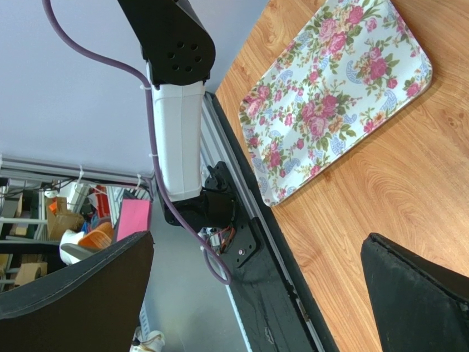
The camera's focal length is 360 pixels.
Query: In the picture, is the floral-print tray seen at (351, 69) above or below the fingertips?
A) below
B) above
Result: B) above
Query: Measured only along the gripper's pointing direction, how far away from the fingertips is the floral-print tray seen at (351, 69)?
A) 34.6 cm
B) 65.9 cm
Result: A) 34.6 cm
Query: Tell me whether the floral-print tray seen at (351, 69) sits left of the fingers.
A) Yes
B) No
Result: B) No
